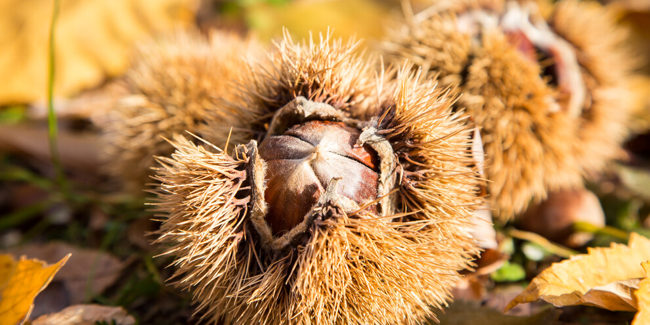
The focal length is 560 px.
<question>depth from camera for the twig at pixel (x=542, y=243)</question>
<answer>The twig at pixel (x=542, y=243) sits 6.5 inches from the camera.</answer>
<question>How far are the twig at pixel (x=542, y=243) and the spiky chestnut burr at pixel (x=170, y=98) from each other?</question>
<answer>The distance of the twig at pixel (x=542, y=243) from the spiky chestnut burr at pixel (x=170, y=98) is about 4.6 inches.</answer>
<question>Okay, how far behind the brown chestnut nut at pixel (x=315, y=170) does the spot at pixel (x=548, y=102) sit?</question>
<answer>Depth-wise, the spot at pixel (x=548, y=102) exceeds the brown chestnut nut at pixel (x=315, y=170) by 1.4 inches.</answer>
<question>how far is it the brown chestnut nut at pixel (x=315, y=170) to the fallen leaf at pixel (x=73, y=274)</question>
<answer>Measured point to point, the brown chestnut nut at pixel (x=315, y=170) and the fallen leaf at pixel (x=73, y=274) are 3.5 inches apart.</answer>
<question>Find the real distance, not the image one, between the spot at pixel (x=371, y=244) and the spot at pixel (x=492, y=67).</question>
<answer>Between the spot at pixel (x=371, y=244) and the spot at pixel (x=492, y=67), the distance is 2.7 inches.</answer>
